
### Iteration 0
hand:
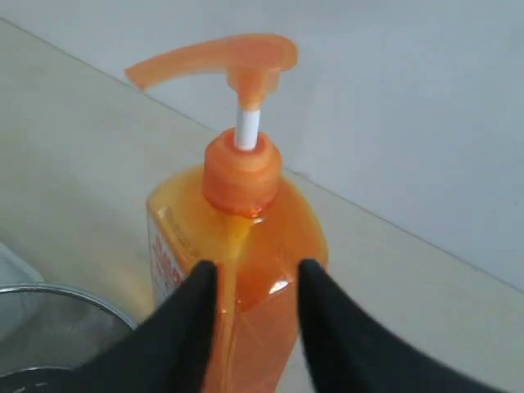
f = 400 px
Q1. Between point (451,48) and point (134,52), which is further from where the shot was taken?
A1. point (134,52)

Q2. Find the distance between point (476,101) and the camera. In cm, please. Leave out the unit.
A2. 35.2

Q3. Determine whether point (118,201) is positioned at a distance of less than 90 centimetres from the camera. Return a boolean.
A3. true


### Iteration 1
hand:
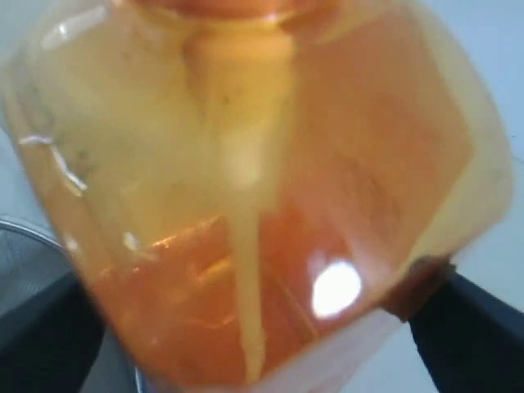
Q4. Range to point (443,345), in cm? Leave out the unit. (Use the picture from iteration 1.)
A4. 7.6

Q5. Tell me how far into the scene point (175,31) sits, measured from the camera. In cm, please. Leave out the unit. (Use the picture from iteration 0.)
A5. 51.5

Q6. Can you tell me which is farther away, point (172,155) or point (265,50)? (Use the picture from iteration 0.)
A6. point (172,155)

